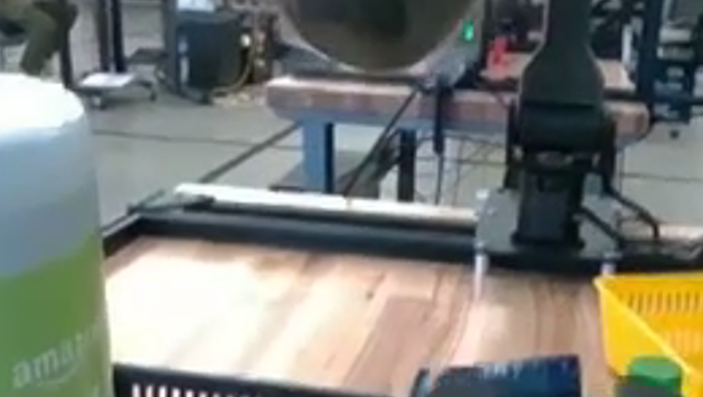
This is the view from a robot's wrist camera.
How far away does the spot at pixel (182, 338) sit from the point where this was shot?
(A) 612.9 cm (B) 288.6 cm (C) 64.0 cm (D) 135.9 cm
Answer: (C) 64.0 cm
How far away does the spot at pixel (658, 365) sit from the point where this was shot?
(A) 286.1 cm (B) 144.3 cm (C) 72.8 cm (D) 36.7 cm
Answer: (D) 36.7 cm
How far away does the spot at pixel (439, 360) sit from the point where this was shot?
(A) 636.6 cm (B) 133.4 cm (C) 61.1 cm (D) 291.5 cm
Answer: (C) 61.1 cm
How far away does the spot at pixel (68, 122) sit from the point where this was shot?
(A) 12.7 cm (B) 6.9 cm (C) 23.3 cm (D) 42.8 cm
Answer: (C) 23.3 cm
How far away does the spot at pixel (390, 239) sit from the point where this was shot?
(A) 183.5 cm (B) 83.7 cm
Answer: (B) 83.7 cm
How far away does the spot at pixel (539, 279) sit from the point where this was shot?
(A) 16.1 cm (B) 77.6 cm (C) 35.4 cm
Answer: (B) 77.6 cm
